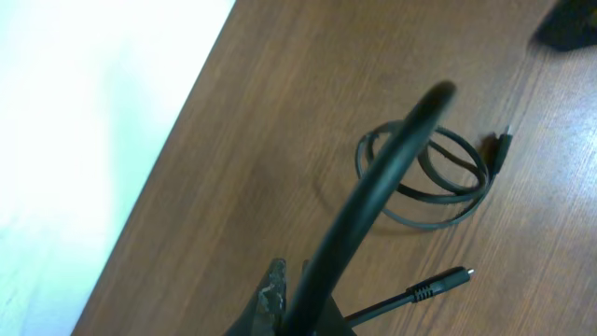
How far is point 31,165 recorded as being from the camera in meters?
0.30

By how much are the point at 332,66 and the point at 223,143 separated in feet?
0.60

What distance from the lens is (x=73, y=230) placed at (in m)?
0.37

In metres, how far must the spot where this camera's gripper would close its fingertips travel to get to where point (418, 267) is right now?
0.28

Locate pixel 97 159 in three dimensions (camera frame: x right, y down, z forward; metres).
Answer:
(-0.244, -0.012, 0.364)

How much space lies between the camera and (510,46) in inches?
13.80

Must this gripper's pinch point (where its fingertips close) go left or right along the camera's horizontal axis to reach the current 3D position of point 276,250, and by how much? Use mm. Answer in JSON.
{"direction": "left", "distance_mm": 27}

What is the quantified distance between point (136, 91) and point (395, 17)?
346 millimetres

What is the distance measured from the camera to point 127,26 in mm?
335

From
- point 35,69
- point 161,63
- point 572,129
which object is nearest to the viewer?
point 35,69

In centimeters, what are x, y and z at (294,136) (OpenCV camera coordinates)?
(-0.6, -4.2, 40.0)

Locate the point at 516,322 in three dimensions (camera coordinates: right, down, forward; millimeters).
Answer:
(217, 154, 300)

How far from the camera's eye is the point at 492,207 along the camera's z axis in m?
0.33

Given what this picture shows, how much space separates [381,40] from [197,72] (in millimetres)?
269

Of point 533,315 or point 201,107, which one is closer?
point 533,315

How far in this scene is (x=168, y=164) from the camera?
44.2cm

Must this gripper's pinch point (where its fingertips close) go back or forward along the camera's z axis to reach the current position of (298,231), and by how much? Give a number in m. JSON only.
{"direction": "forward", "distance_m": 0.279}

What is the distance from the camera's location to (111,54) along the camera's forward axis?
331 millimetres

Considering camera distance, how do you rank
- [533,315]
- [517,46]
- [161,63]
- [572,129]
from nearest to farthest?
[533,315] < [572,129] < [517,46] < [161,63]

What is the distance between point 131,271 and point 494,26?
571 mm

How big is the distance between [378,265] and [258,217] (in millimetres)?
157

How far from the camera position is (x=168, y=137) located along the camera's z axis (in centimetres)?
45.1

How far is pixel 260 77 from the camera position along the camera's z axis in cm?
43.0

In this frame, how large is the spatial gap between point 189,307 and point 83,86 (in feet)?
0.95

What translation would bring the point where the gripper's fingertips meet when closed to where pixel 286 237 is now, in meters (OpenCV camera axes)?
(-0.014, 0.052, 0.281)

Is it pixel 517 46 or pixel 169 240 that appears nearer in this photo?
pixel 517 46

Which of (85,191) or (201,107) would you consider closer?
(85,191)
